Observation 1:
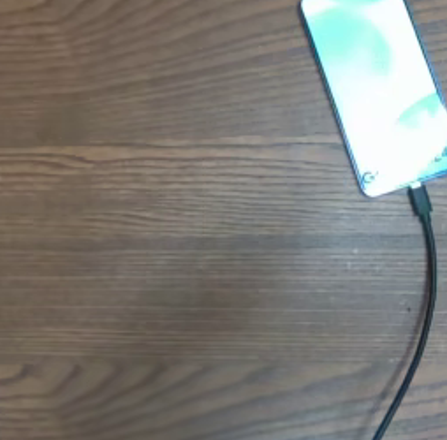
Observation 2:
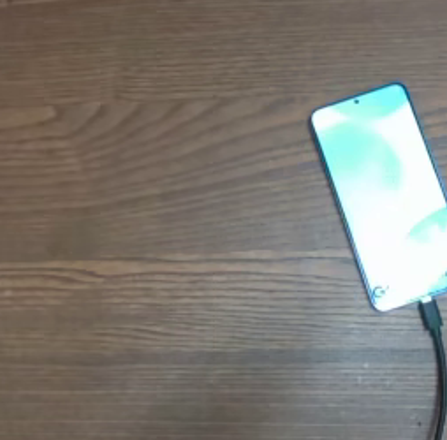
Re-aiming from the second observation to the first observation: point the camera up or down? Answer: down
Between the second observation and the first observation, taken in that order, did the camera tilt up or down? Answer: down
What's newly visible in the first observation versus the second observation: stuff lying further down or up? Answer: down
